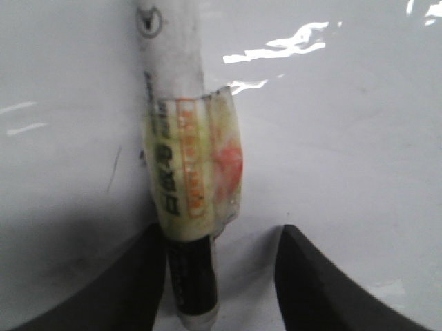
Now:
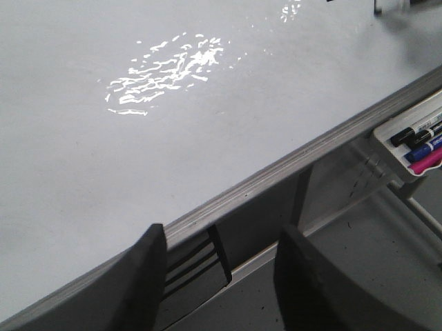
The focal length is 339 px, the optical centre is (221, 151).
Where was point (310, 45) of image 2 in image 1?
out of view
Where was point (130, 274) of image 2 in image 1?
on the gripper
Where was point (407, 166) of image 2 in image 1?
out of view
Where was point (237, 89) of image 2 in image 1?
out of view
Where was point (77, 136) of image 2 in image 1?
[296, 208]
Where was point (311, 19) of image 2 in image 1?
out of view
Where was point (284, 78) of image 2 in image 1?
out of view
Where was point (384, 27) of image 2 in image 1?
out of view
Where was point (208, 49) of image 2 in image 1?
out of view
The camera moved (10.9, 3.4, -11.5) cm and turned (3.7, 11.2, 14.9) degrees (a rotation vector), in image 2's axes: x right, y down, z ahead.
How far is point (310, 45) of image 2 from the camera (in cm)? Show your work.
Same point in image 1: out of view, so can't triangulate
Depth ≈ 28.9 cm
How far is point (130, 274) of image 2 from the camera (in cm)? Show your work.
Same point in image 1: it moves with the camera, so can't triangulate
Depth ≈ 8.0 cm
